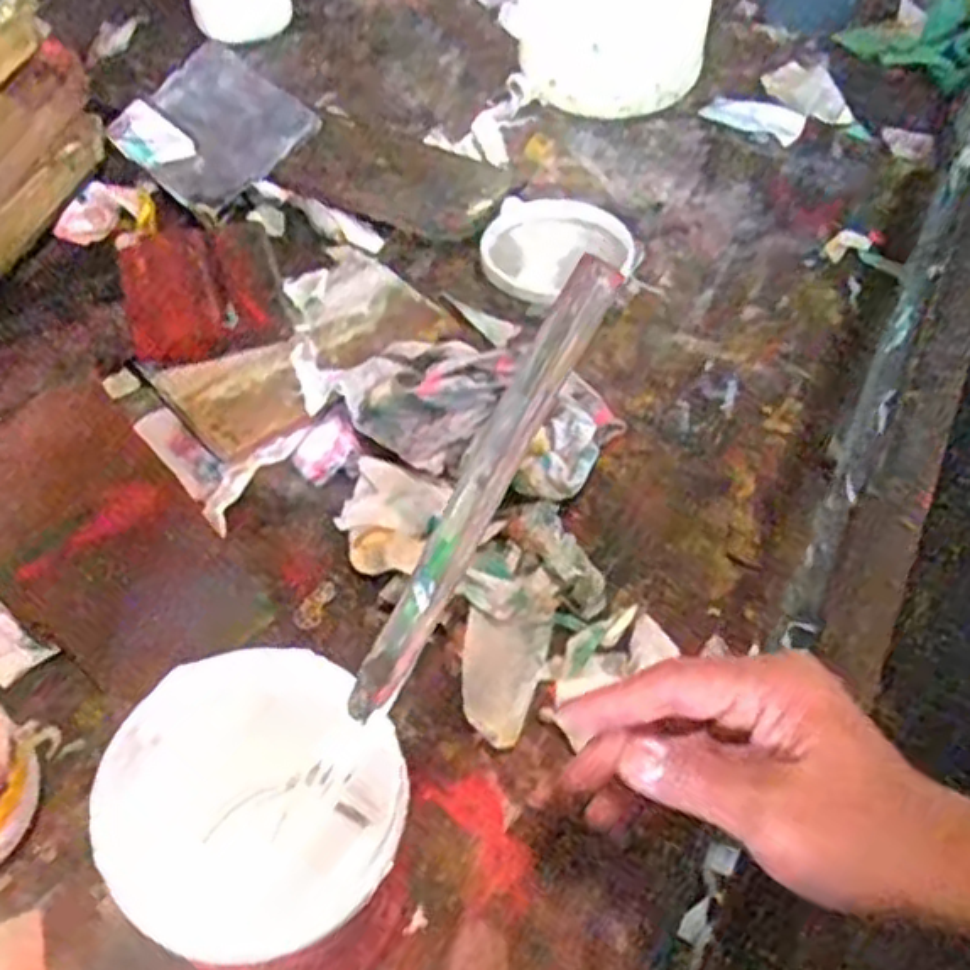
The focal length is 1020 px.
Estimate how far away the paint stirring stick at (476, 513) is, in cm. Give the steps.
Endpoints: (602, 261), (353, 719)
Real size ~ 18.8 cm
Size in the image = sqrt((602 - 353)**2 + (719 - 261)**2) = 521 px
Depth = focal length * real size / size in the image = 1020 * 18.8 / 521 = 36.8 cm
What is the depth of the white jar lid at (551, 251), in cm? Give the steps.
Endpoints: (479, 253), (636, 253)
Real size ~ 11.9 cm
Size in the image = 636 - 479 = 157 px
Depth = focal length * real size / size in the image = 1020 * 11.9 / 157 = 77.3 cm
